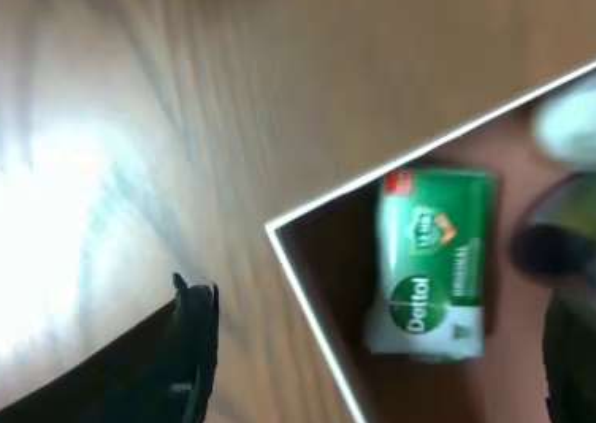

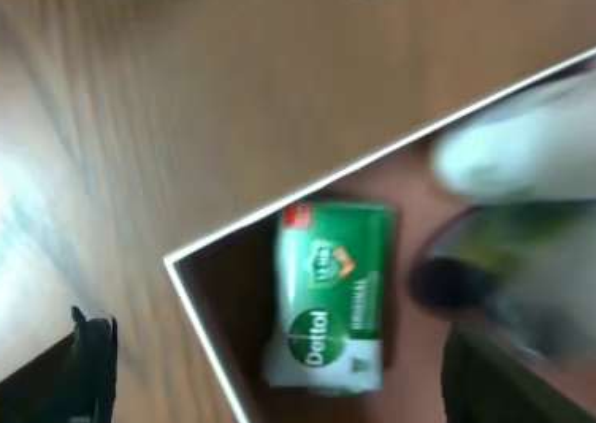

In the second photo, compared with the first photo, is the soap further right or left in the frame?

left

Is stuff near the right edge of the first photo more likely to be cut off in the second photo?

no

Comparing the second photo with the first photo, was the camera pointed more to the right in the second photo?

yes

